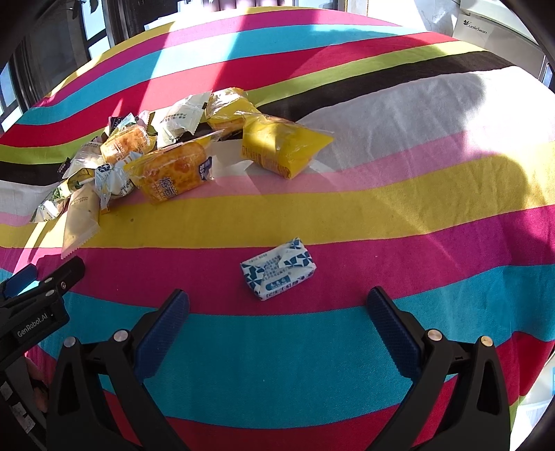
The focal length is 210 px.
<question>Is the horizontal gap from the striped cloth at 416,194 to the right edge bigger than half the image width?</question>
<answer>no</answer>
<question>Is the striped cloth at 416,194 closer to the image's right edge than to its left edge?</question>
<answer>yes</answer>
